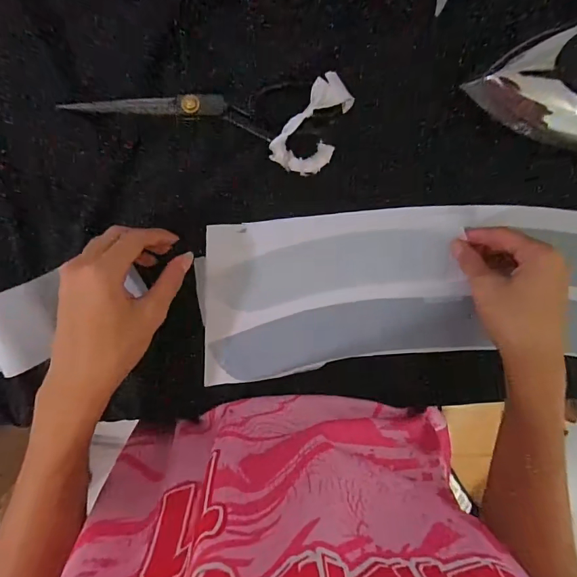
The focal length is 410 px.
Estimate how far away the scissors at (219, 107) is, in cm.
36.1
